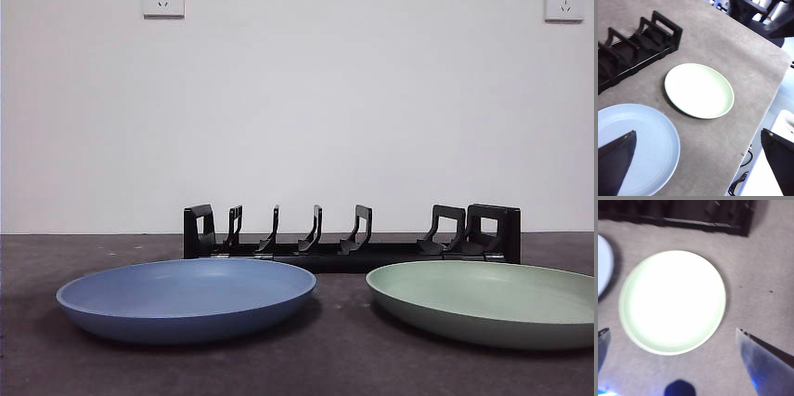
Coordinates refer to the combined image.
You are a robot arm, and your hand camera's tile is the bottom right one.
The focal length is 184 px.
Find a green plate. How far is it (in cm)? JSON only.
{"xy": [672, 302], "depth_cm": 36.4}
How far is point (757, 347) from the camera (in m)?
0.11
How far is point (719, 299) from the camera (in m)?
0.35
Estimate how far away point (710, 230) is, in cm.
38.6
